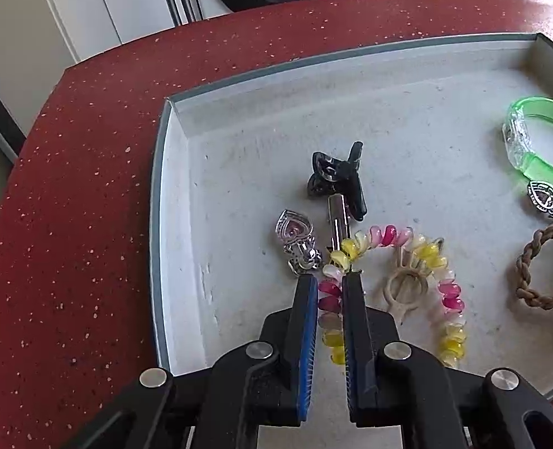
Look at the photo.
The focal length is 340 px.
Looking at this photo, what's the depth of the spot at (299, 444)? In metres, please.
0.118 m
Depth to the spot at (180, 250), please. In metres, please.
0.167 m
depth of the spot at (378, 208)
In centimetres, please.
16.4 cm
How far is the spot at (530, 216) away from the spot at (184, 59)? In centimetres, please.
30.5 cm
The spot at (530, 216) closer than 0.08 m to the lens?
no
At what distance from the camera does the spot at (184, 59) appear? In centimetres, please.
29.0 cm
